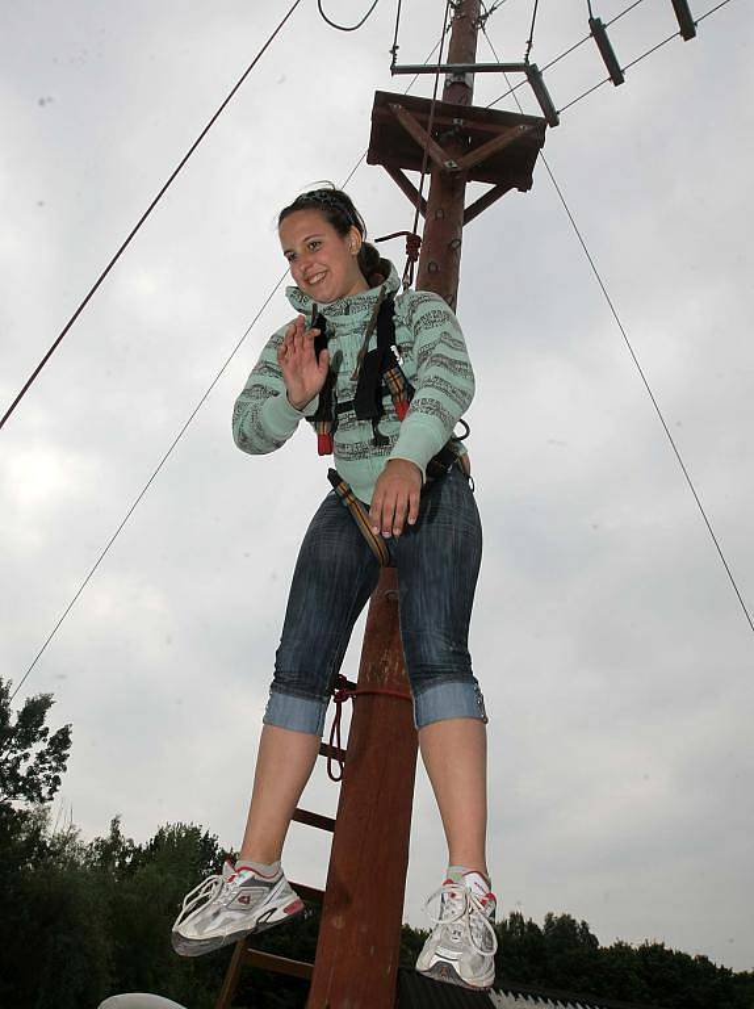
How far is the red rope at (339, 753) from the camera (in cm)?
290.2
